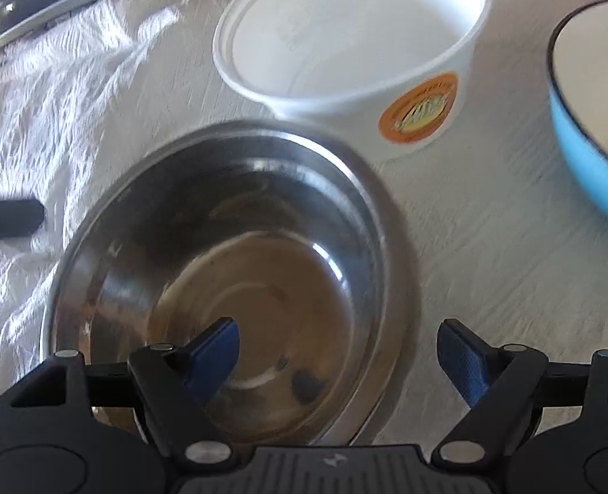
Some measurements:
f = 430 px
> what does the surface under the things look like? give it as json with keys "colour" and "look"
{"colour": "greyish white", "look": "wrinkled on the left, smoother on the right"}
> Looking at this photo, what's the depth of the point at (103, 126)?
27.0 cm
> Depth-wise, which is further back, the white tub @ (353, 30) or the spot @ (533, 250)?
The white tub
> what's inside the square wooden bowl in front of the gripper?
the bowl in front of the gripper is actually round and metal, and it looks empty.
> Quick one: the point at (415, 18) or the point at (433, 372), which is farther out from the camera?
The point at (415, 18)
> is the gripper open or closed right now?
it's open
